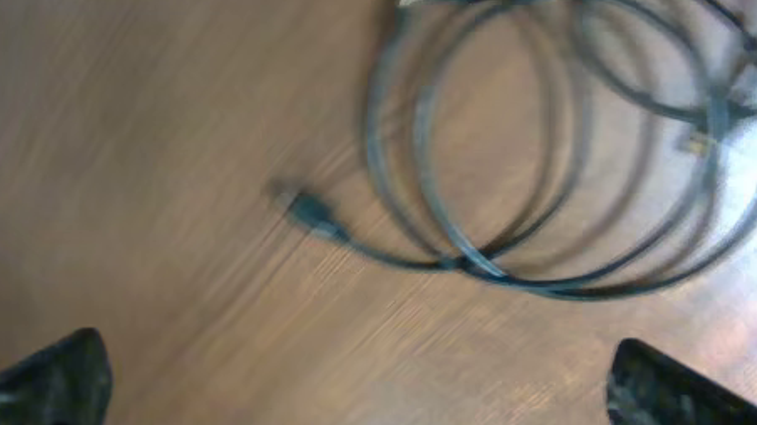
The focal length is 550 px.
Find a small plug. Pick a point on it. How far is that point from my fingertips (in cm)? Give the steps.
Where the fingertips would meet: at (361, 371), depth ≈ 9.5 cm
Small plug: at (309, 212), depth ≈ 34.9 cm
Ahead = object depth - fingertip depth = 34.9 - 9.5 = 25.4 cm
Right of the fingertips ≈ -3.4 cm
Down from the fingertips ≈ -0.8 cm
Straight-line distance = √(ahead² + right² + down²) = √(25.4² + (-3.4)² + (-0.8)²) = 25.6 cm
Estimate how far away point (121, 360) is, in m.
0.40
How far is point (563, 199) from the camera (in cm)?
31.9
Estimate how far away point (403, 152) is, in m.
0.33
